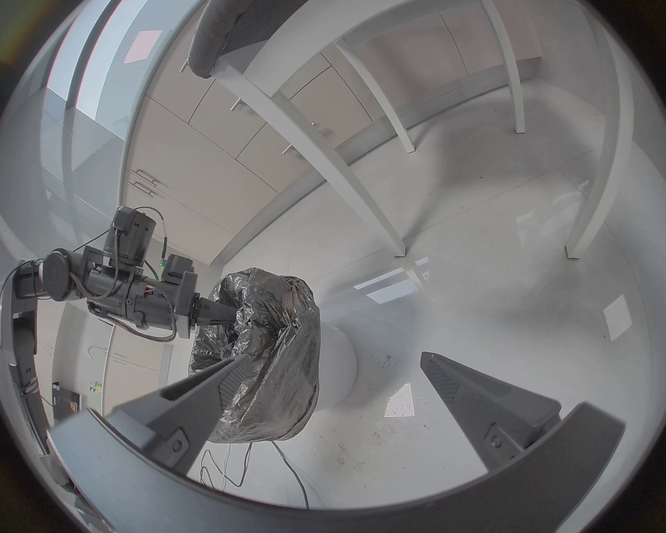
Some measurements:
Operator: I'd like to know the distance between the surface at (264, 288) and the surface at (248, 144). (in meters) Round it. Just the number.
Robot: 0.60
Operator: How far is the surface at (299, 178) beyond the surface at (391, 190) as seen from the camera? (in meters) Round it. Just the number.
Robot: 0.24
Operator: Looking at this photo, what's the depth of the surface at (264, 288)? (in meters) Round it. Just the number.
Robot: 0.19
